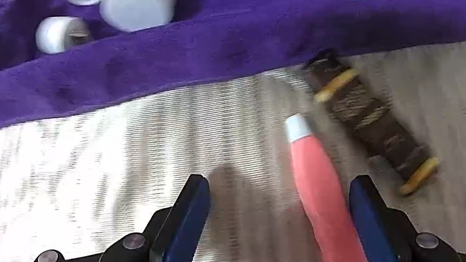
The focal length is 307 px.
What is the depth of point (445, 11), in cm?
12.7
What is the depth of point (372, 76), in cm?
14.9
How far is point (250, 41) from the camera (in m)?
0.124
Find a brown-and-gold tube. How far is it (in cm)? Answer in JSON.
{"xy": [370, 124], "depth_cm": 12.9}
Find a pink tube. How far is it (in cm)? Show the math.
Location: (325, 211)
Edge pixels: (309, 221), (348, 207)
Size in pixels = √((348 − 309)² + (221 − 207)²) = 41 px
True size ≈ 1.6 cm
Distance = focal length × true size / size in pixels = 307 × 1.6 / 41 = 12.0 cm
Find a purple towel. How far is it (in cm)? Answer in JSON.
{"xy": [233, 16], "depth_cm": 11.7}
